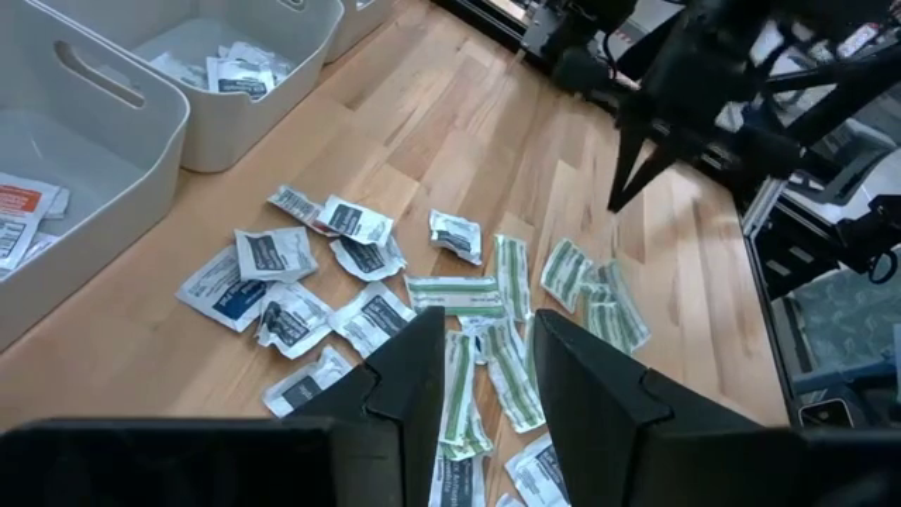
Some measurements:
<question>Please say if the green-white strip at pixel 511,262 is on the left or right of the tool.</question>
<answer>Right</answer>
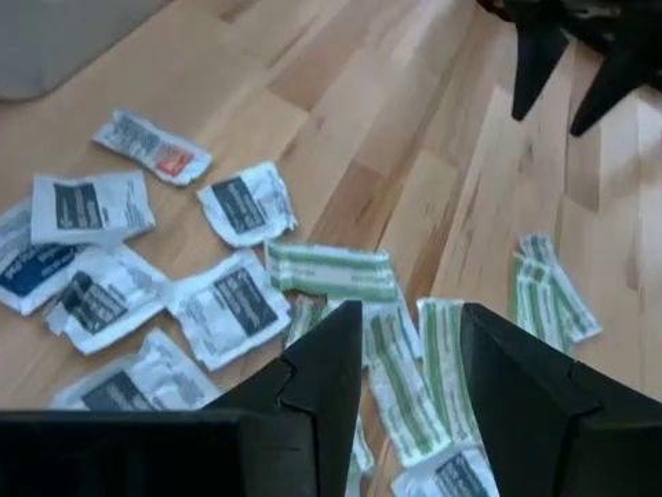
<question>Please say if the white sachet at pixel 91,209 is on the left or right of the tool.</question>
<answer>Left</answer>
